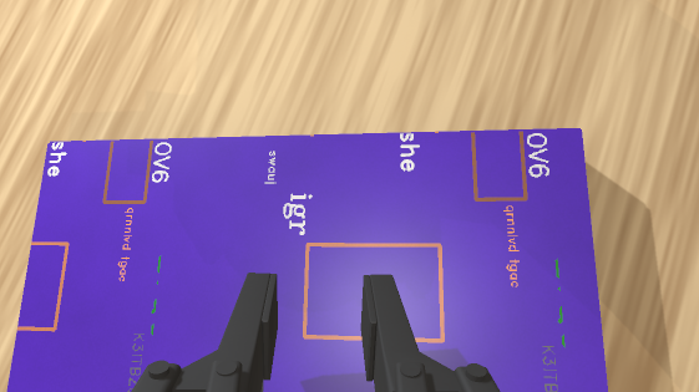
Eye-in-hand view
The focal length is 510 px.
### fingertips to the book at (320, 224), forward component along the gripper's axis only? Answer in a sentence.
The book at (320, 224) is 28 mm ahead.

### Which gripper-frame move puts the fingers right at the point at (414, 196)? Reply in plain English.
About 34 mm to the right, 25 mm up and 29 mm forward.

### How do I reposition the tool tip sideways and up or down so it's aimed at the book at (320, 224)? Tell me briefly.
About 0 mm to the right and 14 mm up.

